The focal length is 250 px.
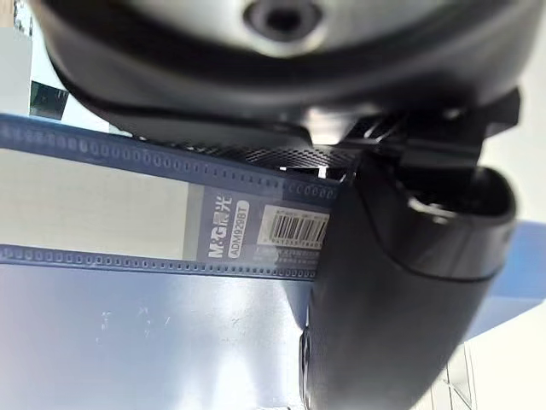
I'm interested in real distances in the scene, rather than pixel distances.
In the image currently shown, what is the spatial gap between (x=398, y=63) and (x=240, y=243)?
56 mm

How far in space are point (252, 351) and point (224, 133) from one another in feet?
0.298

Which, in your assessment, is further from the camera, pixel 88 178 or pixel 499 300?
pixel 499 300

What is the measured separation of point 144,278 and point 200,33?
0.066 metres

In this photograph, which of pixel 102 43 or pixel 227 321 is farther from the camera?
pixel 227 321

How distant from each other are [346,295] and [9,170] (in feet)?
0.277

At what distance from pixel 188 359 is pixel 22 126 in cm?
9.3

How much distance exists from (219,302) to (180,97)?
66 mm

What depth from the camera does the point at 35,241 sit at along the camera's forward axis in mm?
66

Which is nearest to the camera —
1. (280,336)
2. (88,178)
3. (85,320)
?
(88,178)

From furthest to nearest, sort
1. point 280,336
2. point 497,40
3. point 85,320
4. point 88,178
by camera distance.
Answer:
point 280,336
point 85,320
point 88,178
point 497,40

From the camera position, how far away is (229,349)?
4.11 inches

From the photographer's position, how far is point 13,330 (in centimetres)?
8.1

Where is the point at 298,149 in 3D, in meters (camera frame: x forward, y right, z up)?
(0.060, 0.003, 0.016)

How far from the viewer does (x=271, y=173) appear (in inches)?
2.65

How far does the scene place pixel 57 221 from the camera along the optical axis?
65mm

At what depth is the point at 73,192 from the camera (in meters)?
0.063

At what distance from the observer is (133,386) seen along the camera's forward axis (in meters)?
0.106

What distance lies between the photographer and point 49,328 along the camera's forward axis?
83 millimetres

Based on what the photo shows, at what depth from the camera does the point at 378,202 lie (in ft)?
0.167

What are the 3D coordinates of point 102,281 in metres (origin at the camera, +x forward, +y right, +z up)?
(0.076, -0.054, -0.019)

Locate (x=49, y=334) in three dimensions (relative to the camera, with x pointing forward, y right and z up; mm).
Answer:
(85, -79, -39)

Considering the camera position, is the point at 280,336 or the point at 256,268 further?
the point at 280,336
